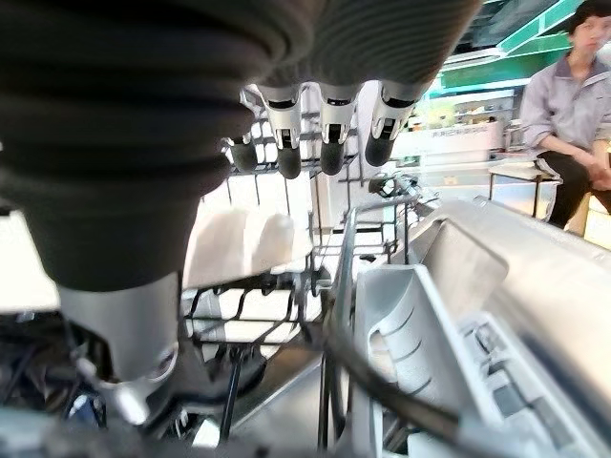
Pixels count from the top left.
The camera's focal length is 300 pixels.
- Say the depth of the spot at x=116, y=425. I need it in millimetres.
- About 116 millimetres from the camera.
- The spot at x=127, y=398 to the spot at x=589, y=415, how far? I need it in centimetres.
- It's about 17.2 centimetres.
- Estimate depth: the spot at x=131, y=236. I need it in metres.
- Estimated at 0.063 metres.
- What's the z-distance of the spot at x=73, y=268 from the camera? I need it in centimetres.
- Depth: 6.4 centimetres.
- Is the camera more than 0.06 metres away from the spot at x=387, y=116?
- yes
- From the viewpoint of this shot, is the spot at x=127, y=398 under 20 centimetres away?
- yes
